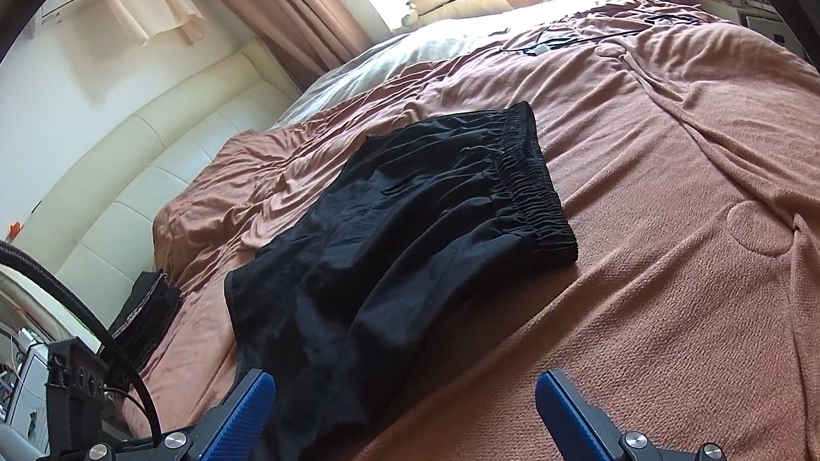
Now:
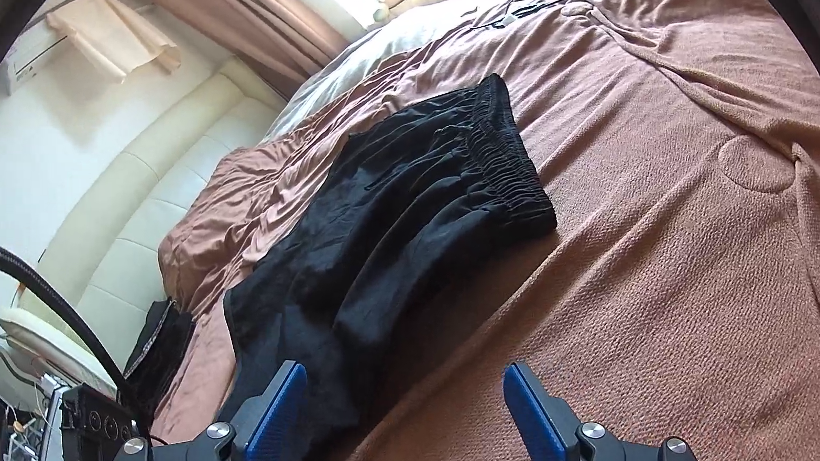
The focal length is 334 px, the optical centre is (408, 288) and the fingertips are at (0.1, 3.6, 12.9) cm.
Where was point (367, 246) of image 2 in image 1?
[391, 251]
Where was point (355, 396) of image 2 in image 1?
[368, 396]
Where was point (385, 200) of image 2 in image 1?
[412, 209]
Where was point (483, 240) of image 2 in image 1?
[513, 263]
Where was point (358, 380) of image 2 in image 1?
[373, 380]
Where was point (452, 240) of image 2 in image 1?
[487, 260]
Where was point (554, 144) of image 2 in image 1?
[578, 182]
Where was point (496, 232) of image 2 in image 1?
[525, 258]
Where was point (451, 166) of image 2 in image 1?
[481, 186]
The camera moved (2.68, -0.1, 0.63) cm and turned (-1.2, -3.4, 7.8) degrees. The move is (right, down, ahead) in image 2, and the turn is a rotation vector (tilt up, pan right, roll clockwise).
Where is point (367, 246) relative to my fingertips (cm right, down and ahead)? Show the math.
Match in image 1: (391, 251)
Lens distortion: small
Without the rotation = (391, 251) rotated by (1.2, 3.4, -7.8) degrees = (405, 245)
Shift in x = 405 - 367 = 38 px
Pixels from centre = 405 - 408 = -3 px
Depth = (focal length * move right - pixels from centre * move ahead) / shift = (334 * 2.68 - (-3) * 0.63) / 38 = (895.12 - (-1.89)) / 38 = 897.01 / 38 = 23.6 cm
Right of the camera = (x - centre x) * depth / focal length = (367 - 408) * 23.6 / 334 = -2.9 cm
Down from the camera = (y - centre y) * depth / focal length = (246 - 288) * 23.6 / 334 = -3.0 cm
Offset = (right, down, depth) - fingertips = (-2.9, -3.0, 23.6) - (0.1, 3.6, 12.9) = (-3.0, -6.6, 10.7) cm
Is that point where the fingertips would close? no
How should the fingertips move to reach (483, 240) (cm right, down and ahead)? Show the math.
Match in image 1: (513, 263)
Lens distortion: small
Without the rotation = (513, 263) rotated by (1.2, 3.4, -7.8) degrees = (530, 240)
Shift in x = 530 - 483 = 47 px
Pixels from centre = 530 - 408 = 122 px
Depth = (focal length * move right - pixels from centre * move ahead) / shift = (334 * 2.68 - 122 * 0.63) / 47 = (895.12 - 76.86) / 47 = 818.26 / 47 = 17.4 cm
Right of the camera = (x - centre x) * depth / focal length = (483 - 408) * 17.4 / 334 = 3.9 cm
Down from the camera = (y - centre y) * depth / focal length = (240 - 288) * 17.4 / 334 = -2.5 cm
Offset = (right, down, depth) - fingertips = (3.9, -2.5, 17.4) - (0.1, 3.6, 12.9) = (3.8, -6.1, 4.5) cm
Is that point where the fingertips would close? no
